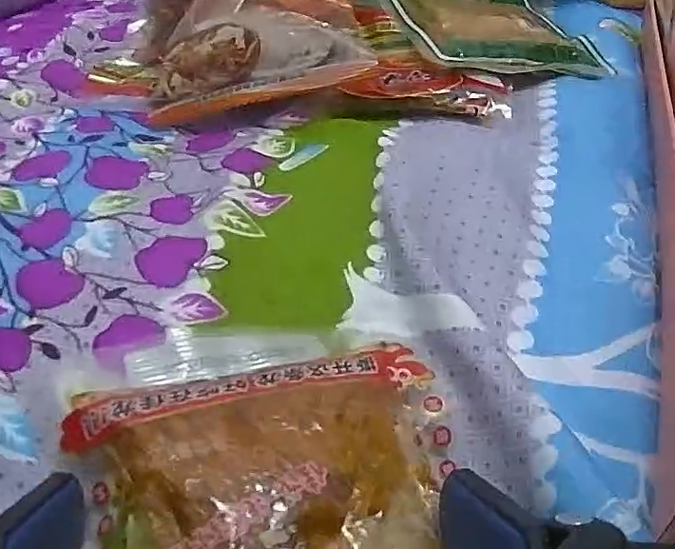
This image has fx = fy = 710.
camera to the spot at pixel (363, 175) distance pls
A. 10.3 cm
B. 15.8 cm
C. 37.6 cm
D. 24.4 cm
D
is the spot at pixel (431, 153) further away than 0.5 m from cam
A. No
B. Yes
A
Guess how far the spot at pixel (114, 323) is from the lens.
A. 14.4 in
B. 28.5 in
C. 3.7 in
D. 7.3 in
D
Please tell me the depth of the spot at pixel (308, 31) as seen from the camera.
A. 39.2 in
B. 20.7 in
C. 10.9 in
C
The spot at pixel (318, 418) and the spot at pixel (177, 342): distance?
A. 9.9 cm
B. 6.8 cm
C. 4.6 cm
C
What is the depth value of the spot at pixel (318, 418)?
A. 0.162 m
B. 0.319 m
A
